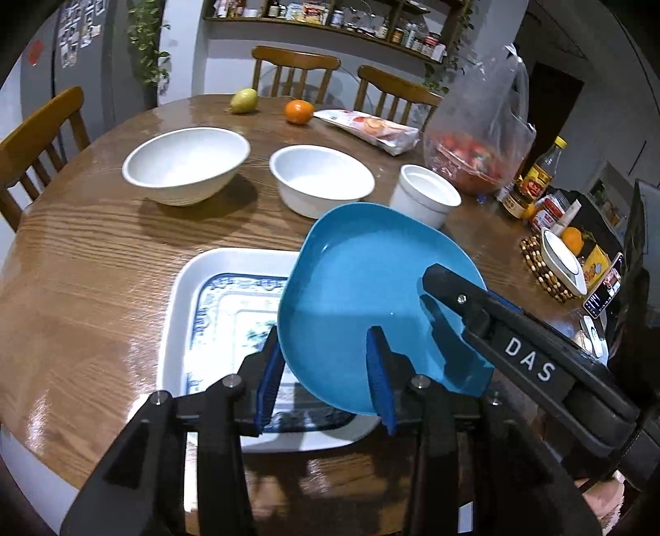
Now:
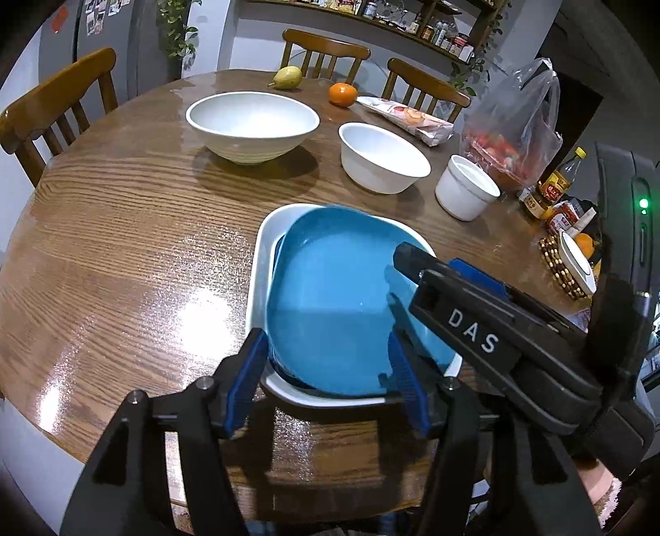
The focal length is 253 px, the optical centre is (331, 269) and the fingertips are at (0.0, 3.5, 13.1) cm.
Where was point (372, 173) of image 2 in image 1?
[304, 201]
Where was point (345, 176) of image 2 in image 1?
[283, 205]
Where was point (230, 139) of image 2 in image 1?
[156, 189]
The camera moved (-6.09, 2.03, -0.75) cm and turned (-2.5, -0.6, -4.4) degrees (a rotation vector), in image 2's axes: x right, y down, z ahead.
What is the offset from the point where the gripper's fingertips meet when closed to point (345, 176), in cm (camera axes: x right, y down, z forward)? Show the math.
Same point in image 1: (283, 205)
Lens distortion: small
Corrected for the turn = (283, 205) rotated by (2.5, 0.6, 4.4) degrees = (291, 190)
Parallax in x = 291 − 345 = -54 px
Pixels from centre = 291 − 331 = -40 px
Depth = (focal length × move right − pixels from centre × move ahead) ÷ parallax = (253 × (-6.09) − (-40) × (-0.75)) ÷ (-54) = (-1540.77 − 30) ÷ (-54) = -1570.77 ÷ (-54) = 29.1 cm
Right of the camera ≈ 1.7 cm
Down from the camera ≈ -11.3 cm
From the fingertips = (right, down, depth) − fingertips = (1.7, -11.3, 29.1) − (0.0, 3.5, 13.1) = (1.7, -14.8, 16.0) cm
If I closed now, would that point be between the fingertips? no
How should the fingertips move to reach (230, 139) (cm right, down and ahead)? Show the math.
Same point in image 1: (156, 189)
Lens distortion: too large to triangulate
Depth ≈ 17.8 cm
Right of the camera ≈ -8.4 cm
Down from the camera ≈ -10.8 cm
From the fingertips = (right, down, depth) − fingertips = (-8.4, -10.8, 17.8) − (0.0, 3.5, 13.1) = (-8.4, -14.3, 4.7) cm
If I closed now, would that point be between the fingertips? no
